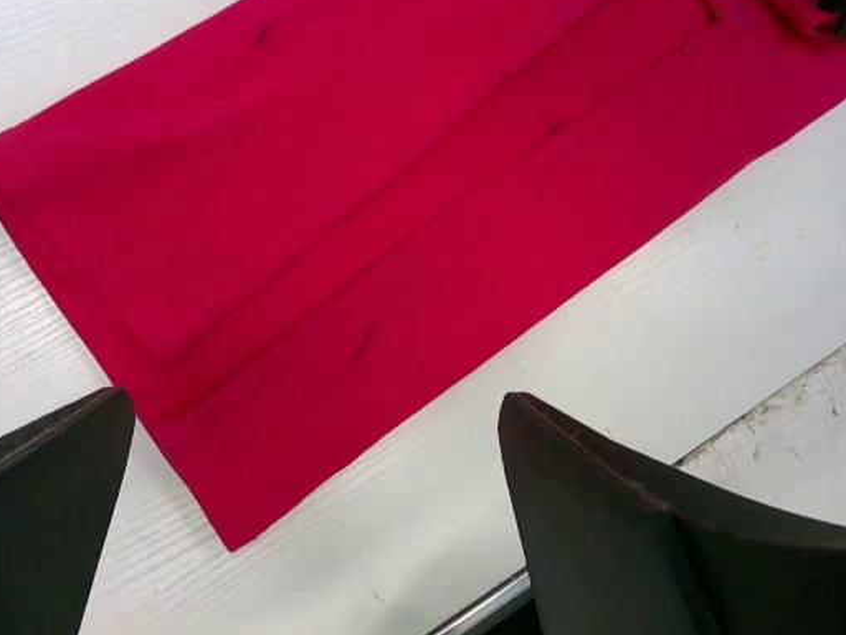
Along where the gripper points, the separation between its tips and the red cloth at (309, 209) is 7.0 inches.
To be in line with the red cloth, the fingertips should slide 0.4 inches left.
